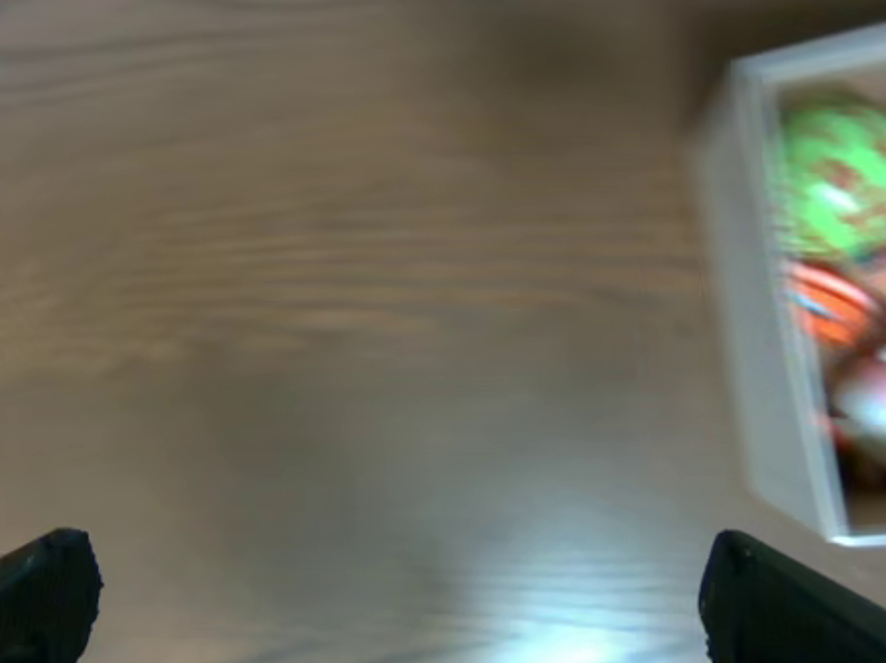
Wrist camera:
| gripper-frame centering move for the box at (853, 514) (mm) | 195 to the right; 110 down |
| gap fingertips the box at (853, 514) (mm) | 261 |
